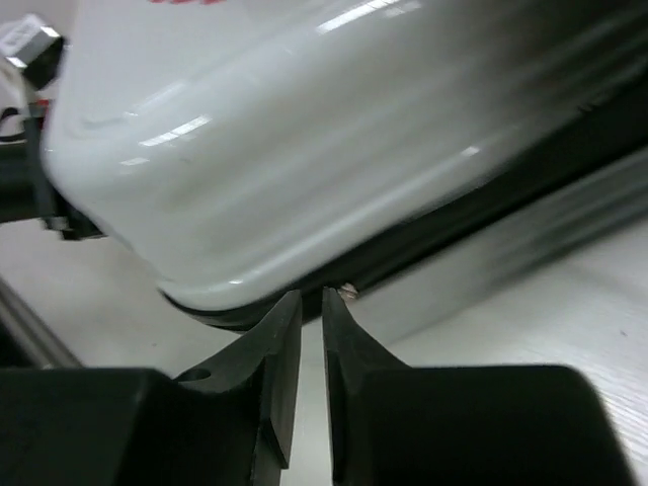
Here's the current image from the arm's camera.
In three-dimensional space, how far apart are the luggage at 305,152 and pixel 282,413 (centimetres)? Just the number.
10.5
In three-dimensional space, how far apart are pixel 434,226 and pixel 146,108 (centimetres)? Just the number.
13.9
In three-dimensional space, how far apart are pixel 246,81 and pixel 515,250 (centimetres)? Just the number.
23.0
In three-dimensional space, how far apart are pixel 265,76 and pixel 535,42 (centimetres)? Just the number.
11.2
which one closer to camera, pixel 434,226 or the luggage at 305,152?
luggage at 305,152
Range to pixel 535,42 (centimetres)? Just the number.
16.8
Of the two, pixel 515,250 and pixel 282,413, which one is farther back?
pixel 515,250
